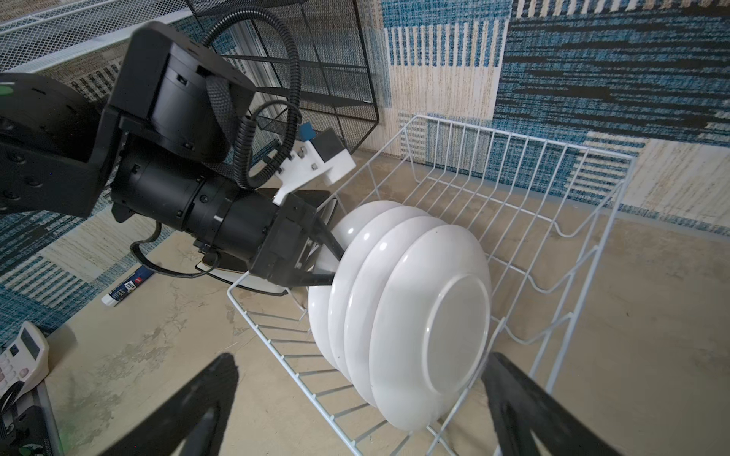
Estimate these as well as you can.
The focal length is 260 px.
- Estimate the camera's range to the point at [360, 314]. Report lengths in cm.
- 21.8 cm
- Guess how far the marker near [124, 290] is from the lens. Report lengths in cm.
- 51.8 cm
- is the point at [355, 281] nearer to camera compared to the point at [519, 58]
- yes
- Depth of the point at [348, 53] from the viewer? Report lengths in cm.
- 55.3 cm
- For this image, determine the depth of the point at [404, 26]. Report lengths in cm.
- 45.6 cm
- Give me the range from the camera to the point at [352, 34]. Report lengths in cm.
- 51.8 cm
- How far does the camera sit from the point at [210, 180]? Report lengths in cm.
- 20.2 cm
